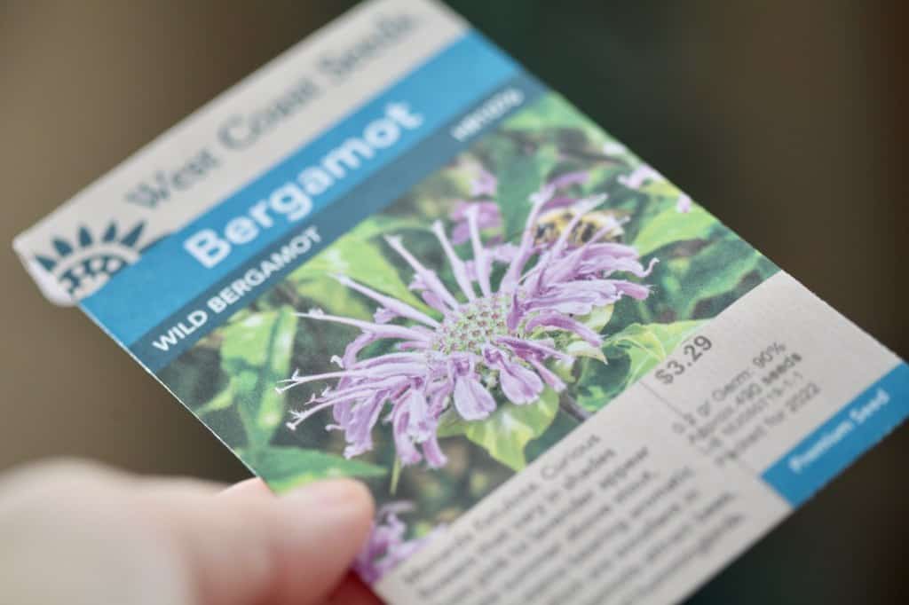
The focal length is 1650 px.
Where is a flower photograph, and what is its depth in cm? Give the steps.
Position in the image: (465, 326)
Edge pixels: (233, 448), (692, 202)
Apparent span = sqrt((692 - 233)**2 + (448 - 202)**2) = 521 px
True span ~ 8.2 cm
Depth = focal length * true span / apparent span = 1650 * 8.2 / 521 = 26.0 cm
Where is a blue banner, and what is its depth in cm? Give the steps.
Position in the image: (296, 192)
Edge pixels: (104, 327), (496, 51)
Apparent span = sqrt((496 - 104)**2 + (327 - 51)**2) = 479 px
True span ~ 8.2 cm
Depth = focal length * true span / apparent span = 1650 * 8.2 / 479 = 28.2 cm
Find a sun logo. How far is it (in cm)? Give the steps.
Position in the image: (90, 258)
Edge pixels: (51, 273), (141, 236)
Apparent span = sqrt((141 - 51)**2 + (273 - 236)**2) = 97 px
True span ~ 1.6 cm
Depth = focal length * true span / apparent span = 1650 * 1.6 / 97 = 27.2 cm
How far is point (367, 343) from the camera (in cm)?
26.1
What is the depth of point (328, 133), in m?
0.290
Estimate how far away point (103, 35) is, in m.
0.333
